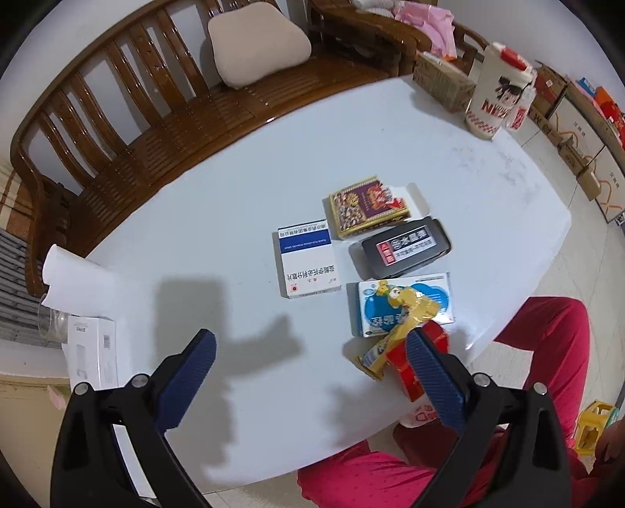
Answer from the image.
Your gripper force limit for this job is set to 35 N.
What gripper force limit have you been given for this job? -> My gripper force limit for this job is 35 N.
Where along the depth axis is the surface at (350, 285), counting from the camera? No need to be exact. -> It's about 279 mm away.
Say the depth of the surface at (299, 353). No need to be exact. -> It's about 262 mm away.
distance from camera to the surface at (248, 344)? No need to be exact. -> Depth: 270 mm.
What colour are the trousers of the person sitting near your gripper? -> Red
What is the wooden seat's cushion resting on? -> On the slatted wooden seat
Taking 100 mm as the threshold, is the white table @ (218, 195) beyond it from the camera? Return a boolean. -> True
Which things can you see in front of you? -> I can see a table with small boxes, a dark case, a gold wrapper, a paper roll and a tall cup, plus a wooden seat with a cushion and a seated person.
